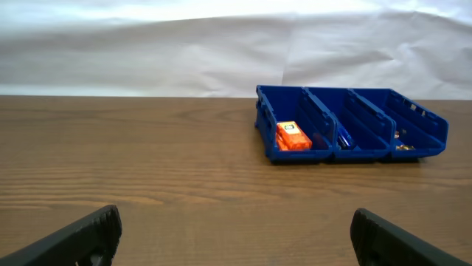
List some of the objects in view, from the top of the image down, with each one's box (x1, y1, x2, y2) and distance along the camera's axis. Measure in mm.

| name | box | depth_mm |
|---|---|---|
| blue plastic bin | [255, 86, 336, 162] | 499 |
| blue plastic bin | [307, 87, 395, 160] | 420 |
| blue plastic bin | [354, 89, 448, 159] | 433 |
| orange packet | [276, 121, 312, 150] | 389 |
| blue package | [337, 123, 356, 150] | 407 |
| orange packet | [276, 133, 288, 151] | 400 |

